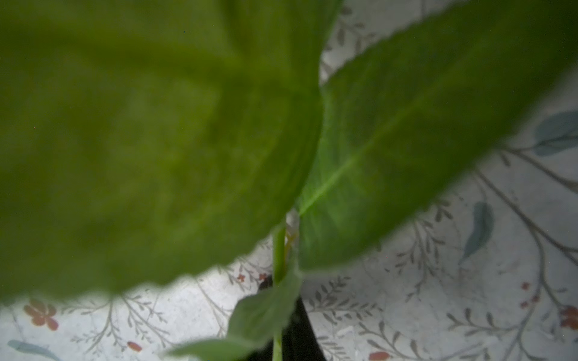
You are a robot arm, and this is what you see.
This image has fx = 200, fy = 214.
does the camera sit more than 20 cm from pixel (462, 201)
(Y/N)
N
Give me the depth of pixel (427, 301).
Pixel (427, 301) sits about 10 cm away.
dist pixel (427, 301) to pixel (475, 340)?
4 cm or so.
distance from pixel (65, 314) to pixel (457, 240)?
Estimated: 19 cm.
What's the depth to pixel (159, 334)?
Maybe 11 cm.
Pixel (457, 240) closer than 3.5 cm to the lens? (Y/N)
N
